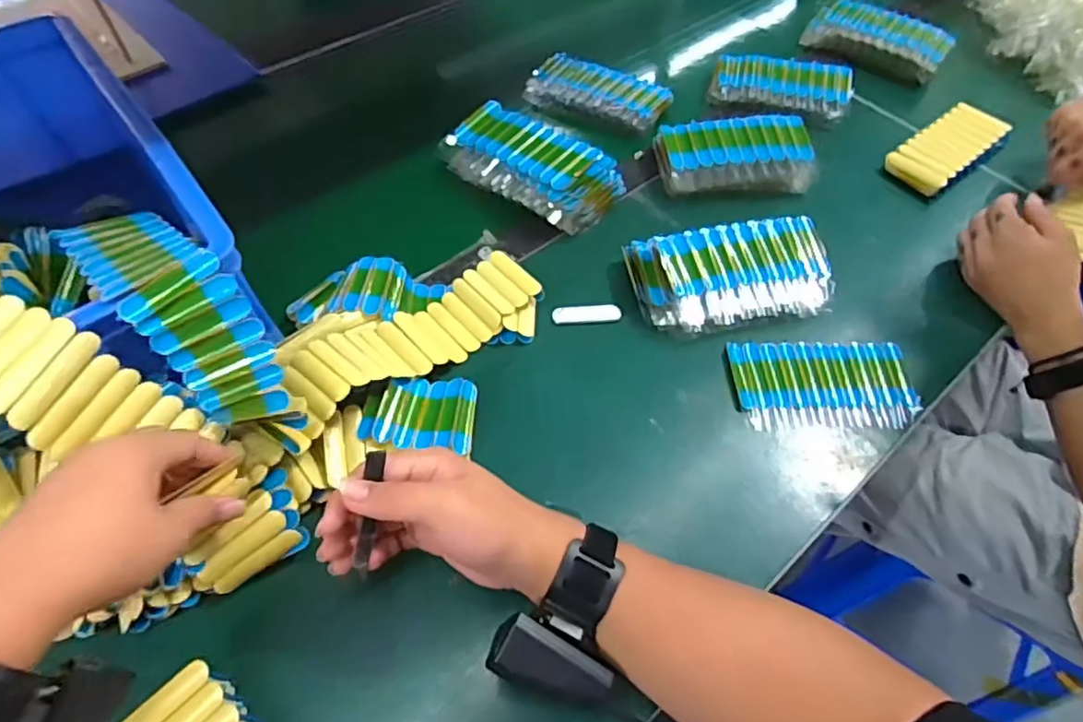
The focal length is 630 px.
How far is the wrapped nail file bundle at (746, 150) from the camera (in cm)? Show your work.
Opposite edges: (656, 158), (816, 155)
True span ≈ 17.1 cm
Apparent span = √((816 − 656)² + (158 − 155)²) = 160 px
Depth = focal length × true span ÷ apparent span = 630 × 17.1 ÷ 160 = 67.3 cm
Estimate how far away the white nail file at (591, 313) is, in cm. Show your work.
Opposite edges: (551, 317), (622, 313)
True span ≈ 6.4 cm
Apparent span = √((622 − 551)² + (317 − 313)²) = 71 px
Depth = focal length × true span ÷ apparent span = 630 × 6.4 ÷ 71 = 56.8 cm
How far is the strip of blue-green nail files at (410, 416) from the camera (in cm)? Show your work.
Opposite edges: (363, 412), (475, 419)
True span ≈ 8.7 cm
Apparent span = √((475 − 363)² + (419 − 412)²) = 112 px
Depth = focal length × true span ÷ apparent span = 630 × 8.7 ÷ 112 = 48.9 cm
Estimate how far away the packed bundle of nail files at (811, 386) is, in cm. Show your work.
Opposite edges: (733, 392), (916, 392)
True span ≈ 15.6 cm
Apparent span = 916 − 733 = 183 px
Depth = focal length × true span ÷ apparent span = 630 × 15.6 ÷ 183 = 53.7 cm
